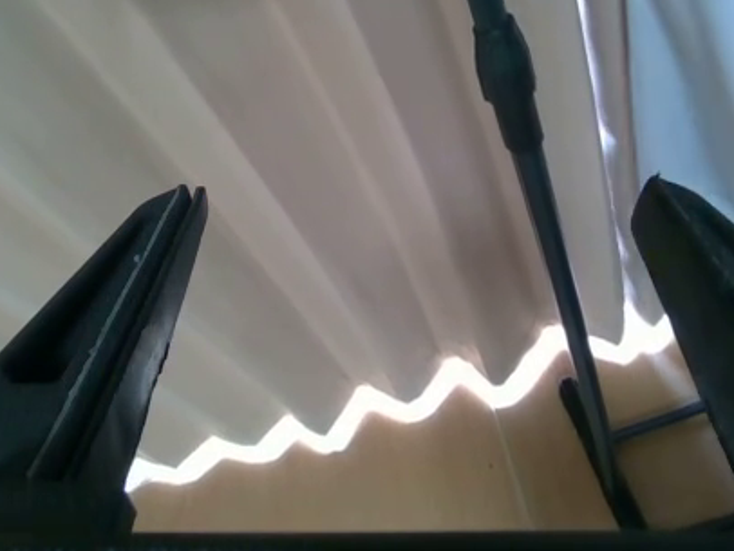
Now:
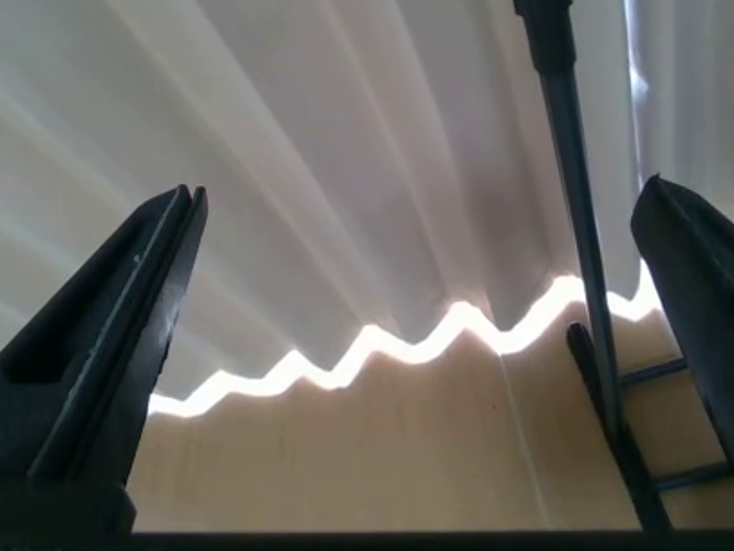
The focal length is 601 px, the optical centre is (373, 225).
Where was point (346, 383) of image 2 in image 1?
[341, 447]
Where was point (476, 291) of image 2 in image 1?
[467, 346]
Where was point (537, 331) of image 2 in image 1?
[529, 383]
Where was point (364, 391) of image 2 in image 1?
[360, 453]
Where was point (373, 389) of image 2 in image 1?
[369, 451]
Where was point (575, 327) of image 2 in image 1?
[567, 382]
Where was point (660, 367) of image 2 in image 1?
[652, 421]
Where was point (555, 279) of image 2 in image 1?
[543, 329]
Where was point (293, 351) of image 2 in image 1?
[287, 415]
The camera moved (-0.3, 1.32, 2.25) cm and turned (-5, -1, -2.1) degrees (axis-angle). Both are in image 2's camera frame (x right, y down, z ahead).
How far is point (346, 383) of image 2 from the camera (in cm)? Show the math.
Match in image 1: (341, 447)
Lens distortion: small
Corrected for the turn = (341, 447) rotated by (5, 1, 2.1) degrees = (345, 388)
Shift in y = 388 - 383 = 5 px, too small to triangulate
Depth by eye ≈ 118.8 cm
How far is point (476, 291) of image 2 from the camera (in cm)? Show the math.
Match in image 1: (467, 346)
Lens distortion: small
Corrected for the turn = (467, 346) rotated by (5, 1, 2.1) degrees = (473, 296)
Shift in y = 296 - 291 = 5 px, too small to triangulate
Depth by eye ≈ 107.6 cm
